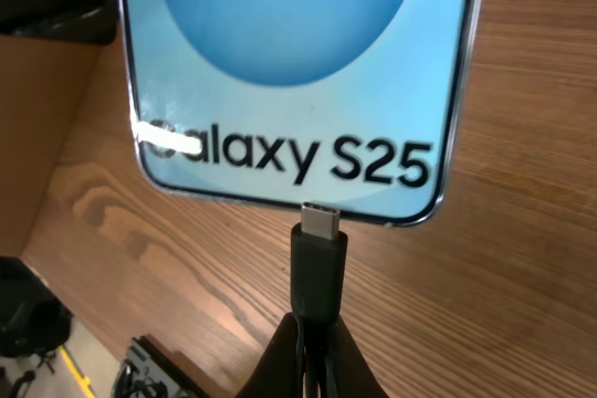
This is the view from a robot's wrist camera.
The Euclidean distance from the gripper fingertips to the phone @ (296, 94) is 0.060 m.
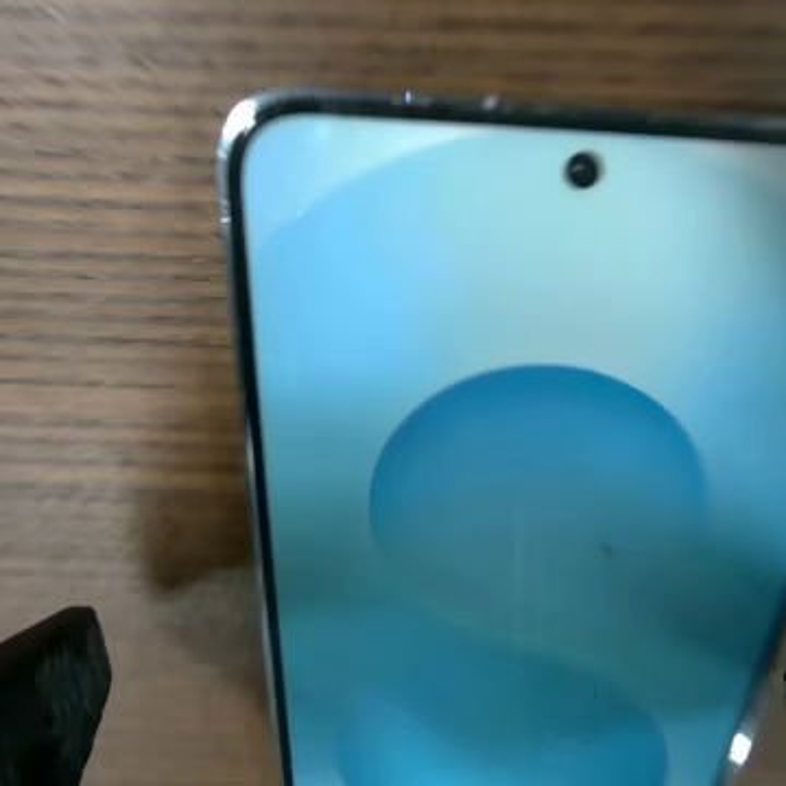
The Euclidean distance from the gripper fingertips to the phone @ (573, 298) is 0.050 m.
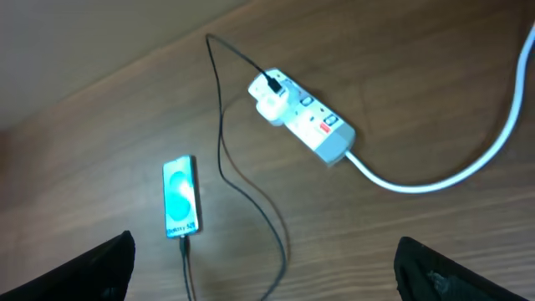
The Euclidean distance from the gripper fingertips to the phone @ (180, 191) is 0.437 m.
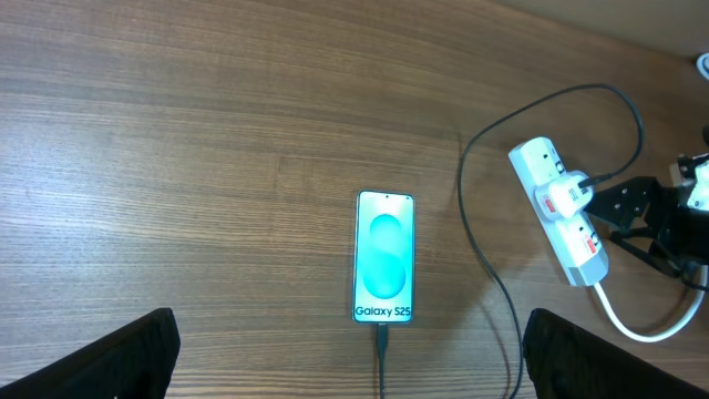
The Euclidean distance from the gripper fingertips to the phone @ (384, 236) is 0.319 m.
